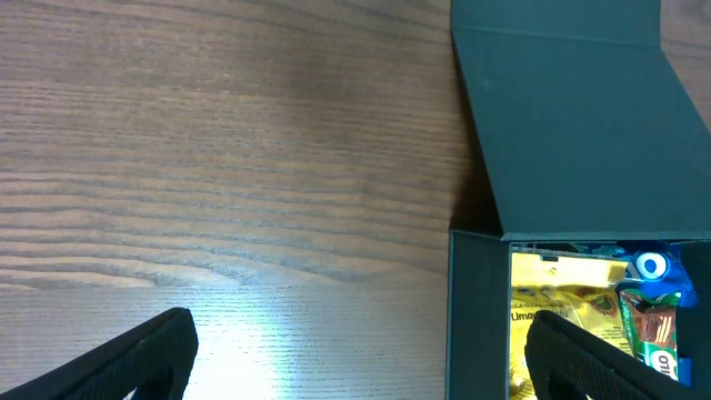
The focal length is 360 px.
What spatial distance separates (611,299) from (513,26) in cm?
22.7

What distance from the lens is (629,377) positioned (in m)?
0.061

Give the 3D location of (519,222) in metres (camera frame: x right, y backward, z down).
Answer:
(0.097, -0.216, 0.013)

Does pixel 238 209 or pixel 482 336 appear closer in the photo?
pixel 482 336

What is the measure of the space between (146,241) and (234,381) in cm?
12.3

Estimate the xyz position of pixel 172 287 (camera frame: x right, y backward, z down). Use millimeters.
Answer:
(-135, -261, 63)

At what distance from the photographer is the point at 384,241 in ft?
0.938

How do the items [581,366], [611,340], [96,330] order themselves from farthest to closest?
1. [96,330]
2. [611,340]
3. [581,366]

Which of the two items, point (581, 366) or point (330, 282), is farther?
point (330, 282)

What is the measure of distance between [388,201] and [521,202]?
0.328 ft

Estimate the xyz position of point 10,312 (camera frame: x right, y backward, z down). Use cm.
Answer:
(-23.8, -24.5, 7.7)

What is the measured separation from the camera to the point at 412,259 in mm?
290

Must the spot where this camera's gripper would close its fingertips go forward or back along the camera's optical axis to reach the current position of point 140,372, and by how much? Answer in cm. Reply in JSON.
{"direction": "back", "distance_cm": 2.2}

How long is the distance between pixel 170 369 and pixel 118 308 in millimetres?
216

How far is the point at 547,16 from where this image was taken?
11.97 inches

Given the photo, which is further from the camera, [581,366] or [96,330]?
[96,330]

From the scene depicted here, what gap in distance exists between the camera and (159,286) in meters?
0.260

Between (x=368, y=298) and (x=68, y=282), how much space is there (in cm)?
21.5

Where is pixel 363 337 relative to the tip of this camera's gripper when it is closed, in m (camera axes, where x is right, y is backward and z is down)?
(0.005, -0.189, 0.074)

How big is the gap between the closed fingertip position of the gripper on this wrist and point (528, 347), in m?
0.047

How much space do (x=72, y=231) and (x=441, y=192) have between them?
273 millimetres

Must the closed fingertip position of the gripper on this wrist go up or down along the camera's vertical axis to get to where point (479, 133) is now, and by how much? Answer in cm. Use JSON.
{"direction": "up", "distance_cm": 7.9}

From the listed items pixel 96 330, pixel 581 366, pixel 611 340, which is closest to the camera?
pixel 581 366

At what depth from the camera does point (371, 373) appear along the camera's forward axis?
28.6cm

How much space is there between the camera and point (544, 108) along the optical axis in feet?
0.868

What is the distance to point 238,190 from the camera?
26.8cm

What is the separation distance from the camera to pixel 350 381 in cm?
28.3
